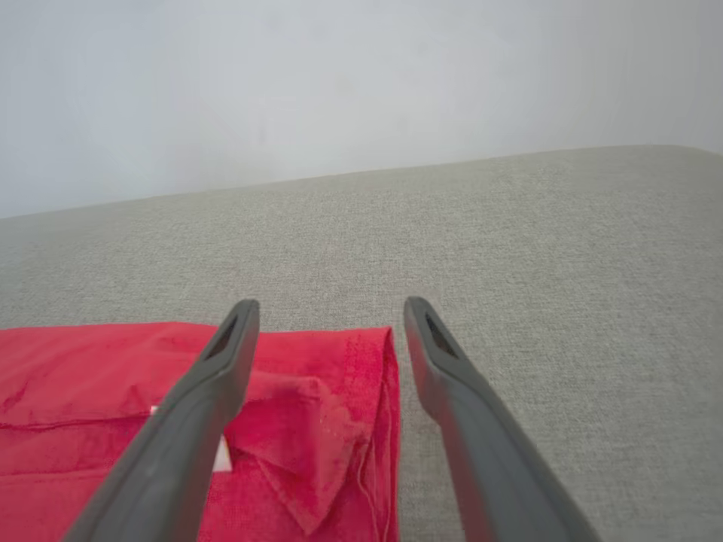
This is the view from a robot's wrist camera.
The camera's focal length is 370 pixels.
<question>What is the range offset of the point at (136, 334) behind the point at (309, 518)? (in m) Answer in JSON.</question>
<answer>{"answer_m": 0.076}</answer>
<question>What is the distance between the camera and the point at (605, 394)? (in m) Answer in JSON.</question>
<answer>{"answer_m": 0.152}</answer>
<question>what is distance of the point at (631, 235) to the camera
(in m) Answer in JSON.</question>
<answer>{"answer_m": 0.231}</answer>
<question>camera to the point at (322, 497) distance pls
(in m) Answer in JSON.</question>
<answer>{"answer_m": 0.126}</answer>
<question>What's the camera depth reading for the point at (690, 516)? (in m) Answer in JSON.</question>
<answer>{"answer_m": 0.116}</answer>
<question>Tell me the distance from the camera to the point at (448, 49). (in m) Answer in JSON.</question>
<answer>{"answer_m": 0.434}</answer>
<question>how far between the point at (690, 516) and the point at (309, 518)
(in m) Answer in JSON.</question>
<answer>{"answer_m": 0.130}</answer>
